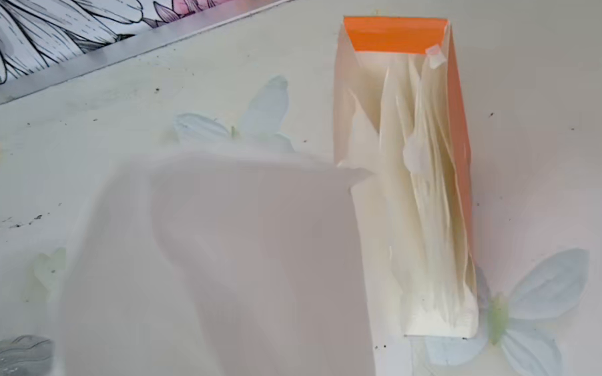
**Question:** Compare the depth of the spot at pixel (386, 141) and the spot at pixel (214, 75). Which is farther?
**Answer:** Probably the spot at pixel (214, 75).

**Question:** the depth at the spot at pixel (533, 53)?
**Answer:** About 12.9 in.

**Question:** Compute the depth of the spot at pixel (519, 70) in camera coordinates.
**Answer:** The depth is 12.8 in.

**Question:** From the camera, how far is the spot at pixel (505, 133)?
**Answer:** Somewhere near 12.3 in.

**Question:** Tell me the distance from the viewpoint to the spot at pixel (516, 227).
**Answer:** Roughly 11.2 in.

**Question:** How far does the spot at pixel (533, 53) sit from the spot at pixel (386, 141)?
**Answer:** It comes to 7.5 in.

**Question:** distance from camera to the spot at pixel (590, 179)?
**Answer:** That's 11.0 in.

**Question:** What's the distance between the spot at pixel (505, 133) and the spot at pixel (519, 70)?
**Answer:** About 1.9 in, straight-line.

